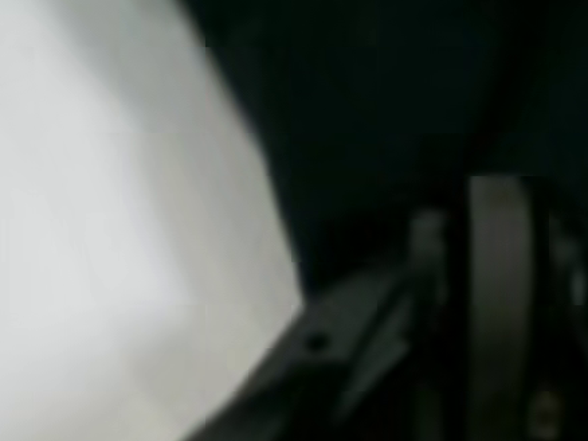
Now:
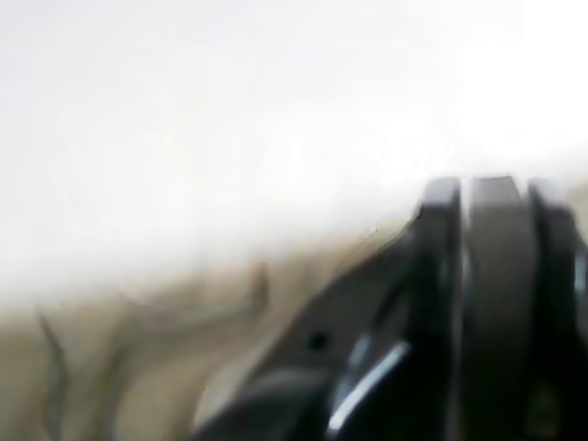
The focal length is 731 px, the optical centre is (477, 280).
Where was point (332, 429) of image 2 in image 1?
on the gripper
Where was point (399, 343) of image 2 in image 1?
on the gripper
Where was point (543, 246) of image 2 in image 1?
on the gripper
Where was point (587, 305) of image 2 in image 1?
on the gripper
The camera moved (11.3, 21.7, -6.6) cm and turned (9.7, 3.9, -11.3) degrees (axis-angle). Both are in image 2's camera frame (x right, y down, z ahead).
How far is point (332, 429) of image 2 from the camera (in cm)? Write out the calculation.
Match in image 1: it moves with the camera, so can't triangulate
Depth by eye ≈ 7.7 cm
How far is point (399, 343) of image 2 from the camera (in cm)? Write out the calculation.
Match in image 1: it moves with the camera, so can't triangulate
Depth by eye ≈ 9.1 cm
